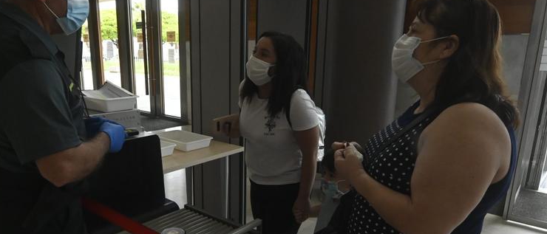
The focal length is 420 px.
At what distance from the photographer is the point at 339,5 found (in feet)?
11.8

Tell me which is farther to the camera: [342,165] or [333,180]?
[333,180]

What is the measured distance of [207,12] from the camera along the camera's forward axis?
106 inches

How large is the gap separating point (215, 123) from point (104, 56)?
6716mm

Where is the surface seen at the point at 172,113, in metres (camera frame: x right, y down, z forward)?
(-1.87, -0.06, 7.51)

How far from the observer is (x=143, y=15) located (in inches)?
273

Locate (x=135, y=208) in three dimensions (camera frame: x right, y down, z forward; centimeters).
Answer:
(-60, 40, 174)

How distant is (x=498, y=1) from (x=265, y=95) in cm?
247

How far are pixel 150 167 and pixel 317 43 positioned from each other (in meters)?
2.61

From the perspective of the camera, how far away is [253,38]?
192 inches

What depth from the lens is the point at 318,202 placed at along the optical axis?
3.87 meters

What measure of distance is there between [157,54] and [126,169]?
565cm

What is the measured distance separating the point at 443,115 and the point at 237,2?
1.81m

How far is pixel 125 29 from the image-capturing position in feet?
23.7

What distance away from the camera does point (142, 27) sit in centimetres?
701

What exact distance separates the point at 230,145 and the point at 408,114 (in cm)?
155

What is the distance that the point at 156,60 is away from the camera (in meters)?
7.01

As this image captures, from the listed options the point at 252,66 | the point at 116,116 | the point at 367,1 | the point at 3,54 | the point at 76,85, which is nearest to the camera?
the point at 3,54

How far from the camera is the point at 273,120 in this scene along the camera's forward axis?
75.4 inches

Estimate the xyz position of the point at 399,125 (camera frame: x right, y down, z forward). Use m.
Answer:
(0.35, 0.03, 1.21)

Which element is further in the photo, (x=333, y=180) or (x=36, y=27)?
(x=333, y=180)

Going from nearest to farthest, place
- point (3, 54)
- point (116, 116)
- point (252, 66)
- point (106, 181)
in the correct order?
point (3, 54), point (106, 181), point (252, 66), point (116, 116)

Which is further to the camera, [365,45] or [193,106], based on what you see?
[365,45]
